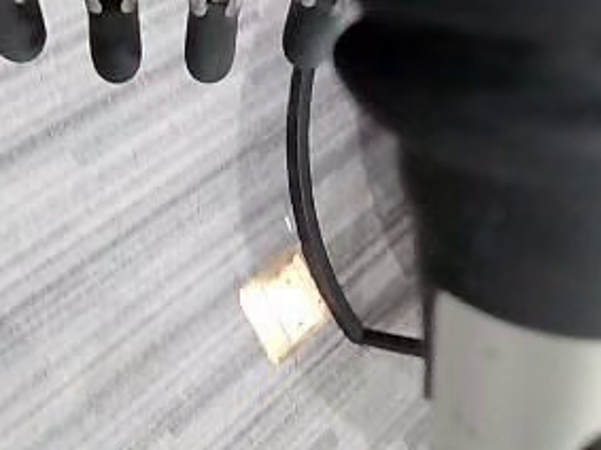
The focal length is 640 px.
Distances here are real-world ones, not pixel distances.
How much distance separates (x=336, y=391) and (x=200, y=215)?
0.299 m

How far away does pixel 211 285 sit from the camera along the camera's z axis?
71.8 cm

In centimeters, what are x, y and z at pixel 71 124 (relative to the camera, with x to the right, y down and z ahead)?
(-22.8, -10.1, 61.0)

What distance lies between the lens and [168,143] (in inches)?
26.73

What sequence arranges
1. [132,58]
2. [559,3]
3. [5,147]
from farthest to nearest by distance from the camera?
[5,147], [132,58], [559,3]

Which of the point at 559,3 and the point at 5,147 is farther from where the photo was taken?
the point at 5,147

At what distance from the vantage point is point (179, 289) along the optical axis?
0.693 metres

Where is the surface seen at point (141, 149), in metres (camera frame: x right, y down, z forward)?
(-0.168, -0.080, 0.659)

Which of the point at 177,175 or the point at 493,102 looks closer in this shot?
the point at 493,102

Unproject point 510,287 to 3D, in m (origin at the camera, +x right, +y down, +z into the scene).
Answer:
(0.020, 0.006, 0.067)

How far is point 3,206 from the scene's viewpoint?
1.878 feet

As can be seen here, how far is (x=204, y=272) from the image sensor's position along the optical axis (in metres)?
0.712

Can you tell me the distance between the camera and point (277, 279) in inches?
30.37

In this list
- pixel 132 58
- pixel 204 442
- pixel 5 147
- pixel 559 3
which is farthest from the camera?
pixel 204 442

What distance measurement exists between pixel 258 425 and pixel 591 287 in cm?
73.9

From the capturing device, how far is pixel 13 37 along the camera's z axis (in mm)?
152

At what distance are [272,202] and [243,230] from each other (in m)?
0.052

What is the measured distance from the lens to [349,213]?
83.9 cm

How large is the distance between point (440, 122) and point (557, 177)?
10 millimetres

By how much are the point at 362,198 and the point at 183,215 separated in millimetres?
259

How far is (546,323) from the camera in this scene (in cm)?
6.8

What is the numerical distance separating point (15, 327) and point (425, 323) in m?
0.589
